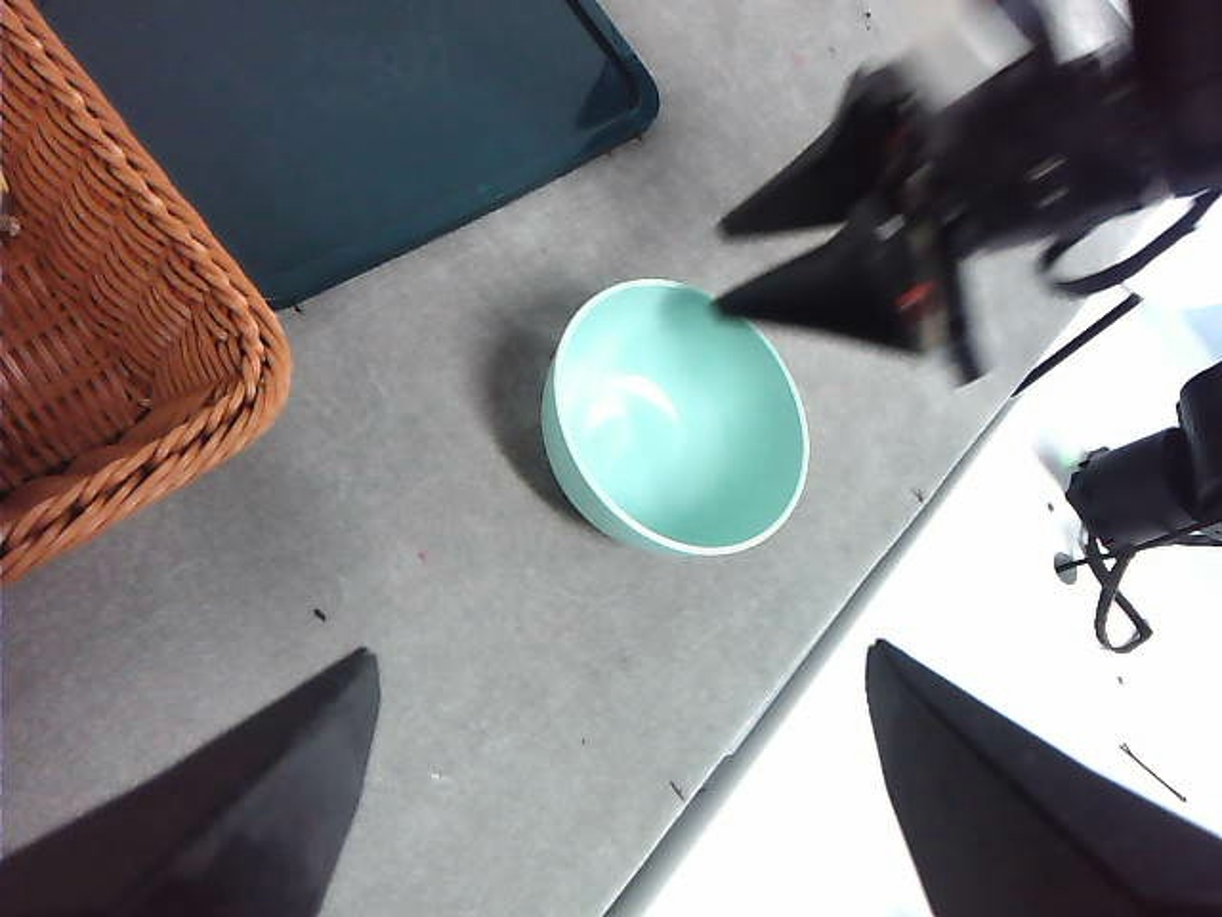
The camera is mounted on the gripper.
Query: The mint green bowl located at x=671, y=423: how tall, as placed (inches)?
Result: About 2.2 inches.
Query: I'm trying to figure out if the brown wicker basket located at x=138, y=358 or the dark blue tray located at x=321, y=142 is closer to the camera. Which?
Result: The brown wicker basket.
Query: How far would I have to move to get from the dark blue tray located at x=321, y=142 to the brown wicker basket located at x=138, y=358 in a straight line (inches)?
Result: About 5.2 inches.
